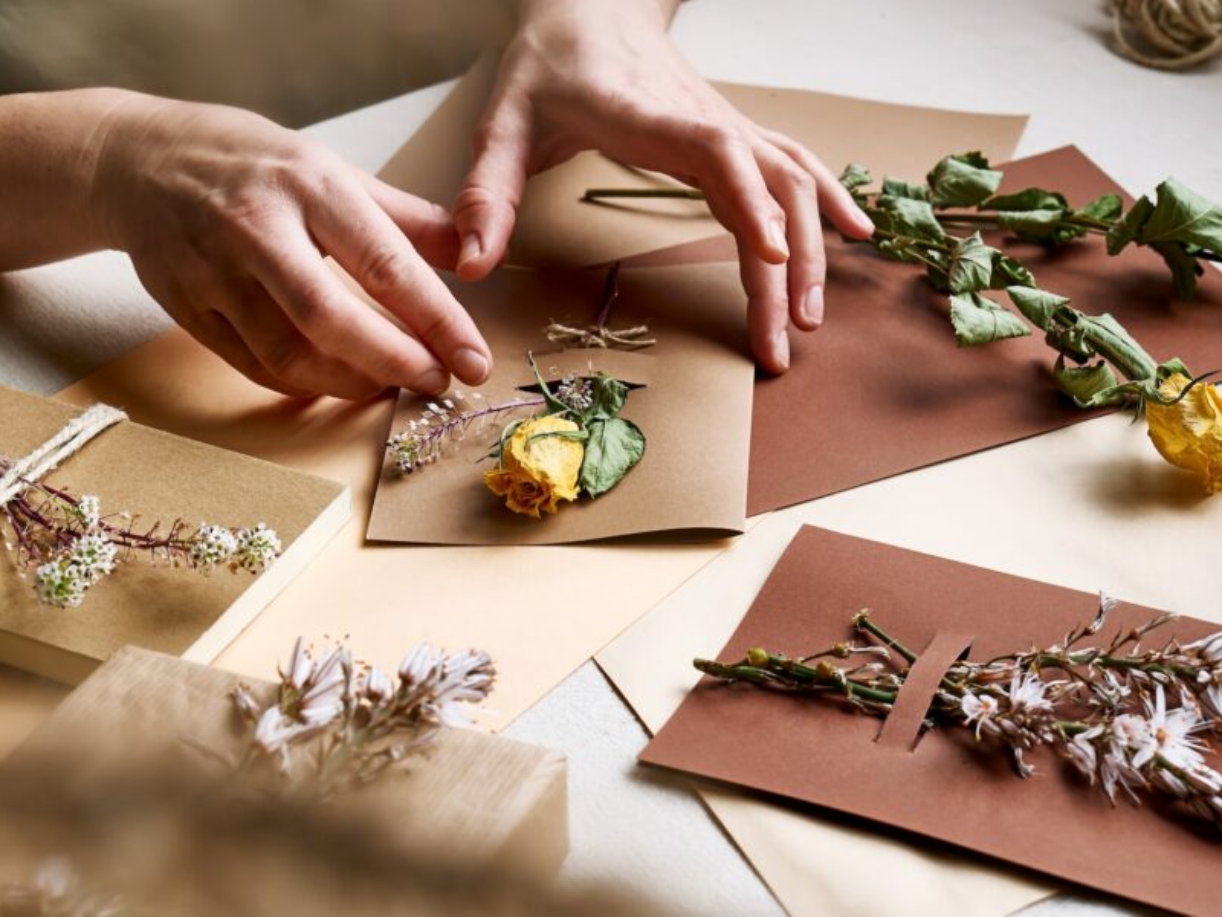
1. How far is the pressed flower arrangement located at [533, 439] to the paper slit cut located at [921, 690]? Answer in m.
0.169 metres
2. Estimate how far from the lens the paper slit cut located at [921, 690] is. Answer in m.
0.737 metres
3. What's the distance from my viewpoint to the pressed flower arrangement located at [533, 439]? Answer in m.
0.817 metres
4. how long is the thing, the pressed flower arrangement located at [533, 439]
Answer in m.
0.090 metres
